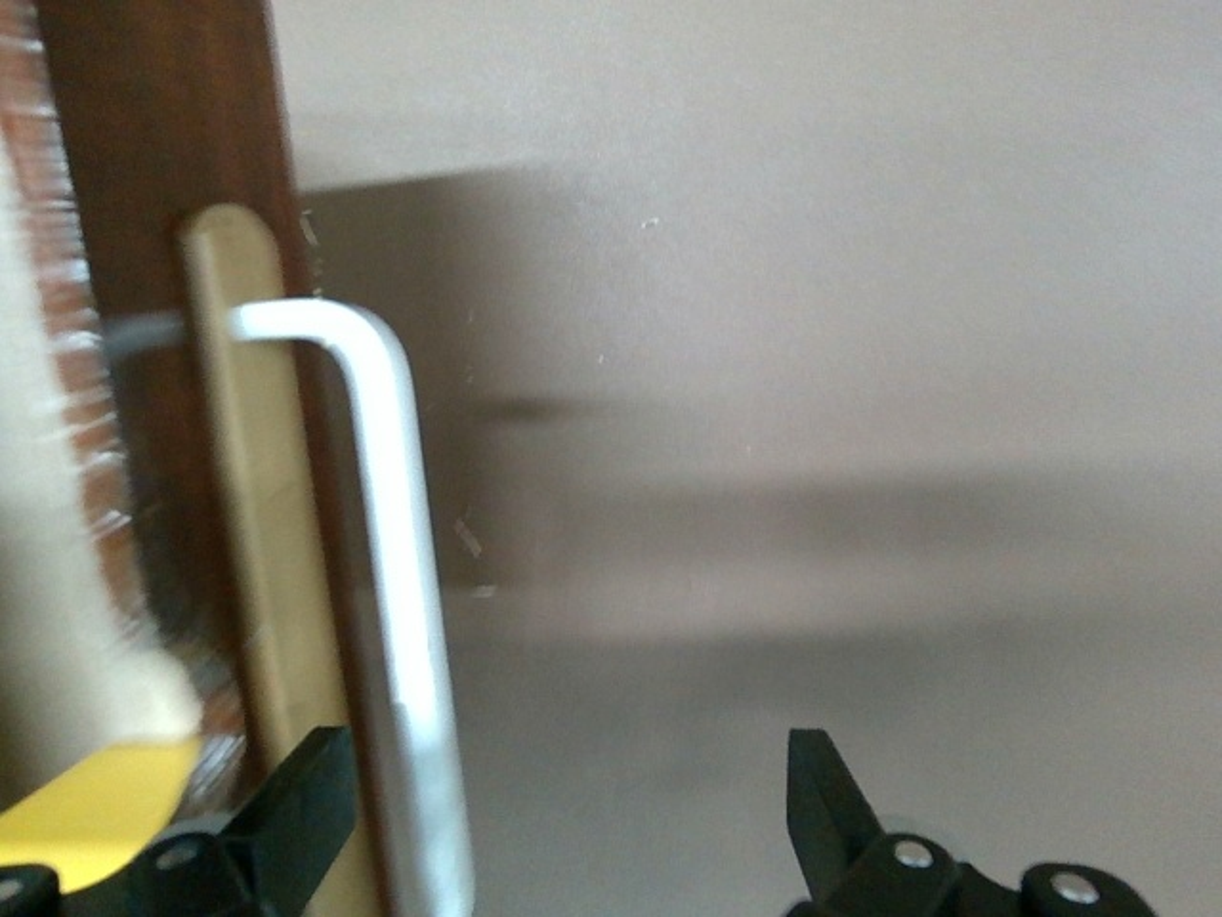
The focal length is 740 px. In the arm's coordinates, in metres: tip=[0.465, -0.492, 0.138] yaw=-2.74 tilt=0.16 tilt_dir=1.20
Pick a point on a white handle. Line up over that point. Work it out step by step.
White handle: pixel (371, 358)
Going straight down, the gripper lands at: (632, 544)
Gap right in the picture ≈ -0.052 m
Gap up in the picture ≈ 0.084 m
Picture right, in the arm's axes = (cos(yaw), sin(yaw)) = (cos(-2.74), sin(-2.74)) = (-0.920, -0.391)
Picture up, in the arm's axes = (-sin(yaw), cos(yaw)) = (0.391, -0.920)
Move = gap right * picture right + gap up * picture up = -0.052 * (-0.920, -0.391) + 0.084 * (0.391, -0.920) = (0.081, -0.057) m
Target = tip + move = (0.465, -0.492) + (0.081, -0.057) = (0.546, -0.549) m
Distance to move = sqrt(0.081^2 + (-0.057)^2) = 0.099 m
Lined up to begin with (within 0.02 m)? 0.099 >= 0.02, so no
